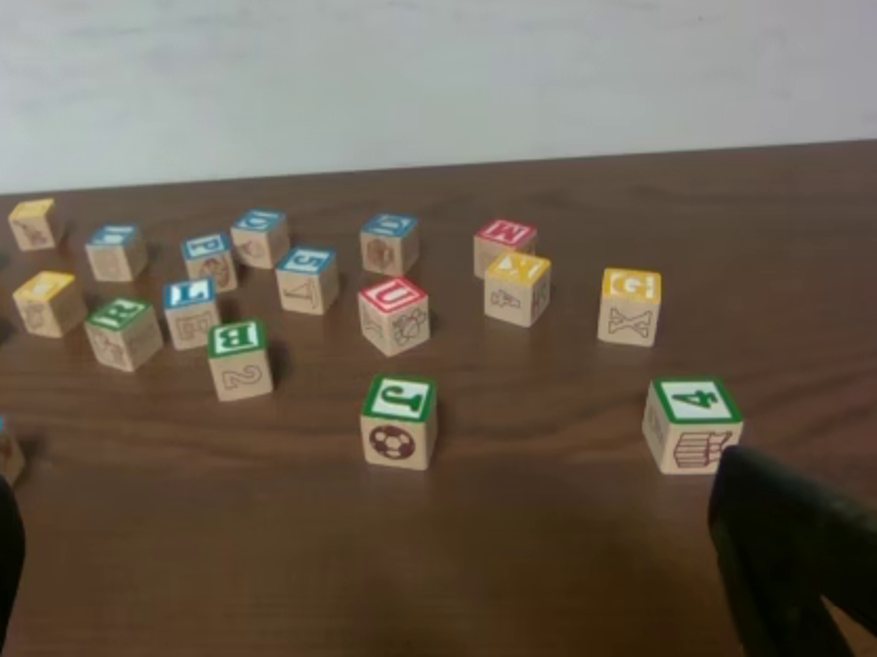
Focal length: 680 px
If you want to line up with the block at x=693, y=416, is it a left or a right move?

Right

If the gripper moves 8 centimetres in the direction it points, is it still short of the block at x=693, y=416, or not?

Yes

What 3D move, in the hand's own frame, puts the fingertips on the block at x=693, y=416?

Right 14.6 centimetres, down 10.3 centimetres, forward 16.6 centimetres

